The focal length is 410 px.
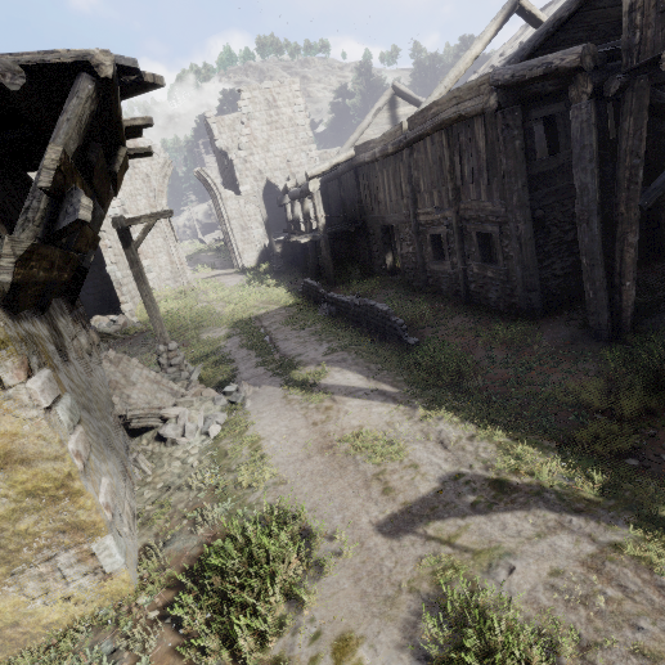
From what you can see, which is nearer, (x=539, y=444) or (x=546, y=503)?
(x=546, y=503)

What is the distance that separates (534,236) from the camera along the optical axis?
35.4 feet

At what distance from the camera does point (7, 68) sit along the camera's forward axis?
4590 millimetres

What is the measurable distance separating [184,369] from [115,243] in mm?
16522

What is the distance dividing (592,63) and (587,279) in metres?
4.05

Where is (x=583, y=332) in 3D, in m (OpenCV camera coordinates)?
(5.73, 0.02, 9.41)

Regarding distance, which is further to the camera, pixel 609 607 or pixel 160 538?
pixel 160 538

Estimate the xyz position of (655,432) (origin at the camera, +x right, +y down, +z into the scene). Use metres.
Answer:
(4.67, 1.46, 5.88)

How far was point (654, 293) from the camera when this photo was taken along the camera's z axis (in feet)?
31.6

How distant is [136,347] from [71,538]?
42.8 feet

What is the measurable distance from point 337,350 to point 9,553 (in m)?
8.01

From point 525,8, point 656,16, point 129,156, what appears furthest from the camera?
point 525,8

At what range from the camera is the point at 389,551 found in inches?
189

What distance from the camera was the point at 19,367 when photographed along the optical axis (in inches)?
175

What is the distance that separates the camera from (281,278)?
23249 mm

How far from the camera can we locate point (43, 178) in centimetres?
422

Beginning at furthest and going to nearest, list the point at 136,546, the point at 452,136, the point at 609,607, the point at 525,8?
the point at 525,8
the point at 452,136
the point at 136,546
the point at 609,607

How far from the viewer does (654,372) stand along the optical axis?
6938mm

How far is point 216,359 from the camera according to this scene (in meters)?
12.9

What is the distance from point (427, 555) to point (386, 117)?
2370cm

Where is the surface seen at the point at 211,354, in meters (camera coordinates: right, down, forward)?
(-3.96, 0.74, 13.48)

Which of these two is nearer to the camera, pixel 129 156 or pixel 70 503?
pixel 70 503

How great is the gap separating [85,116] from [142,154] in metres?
4.74
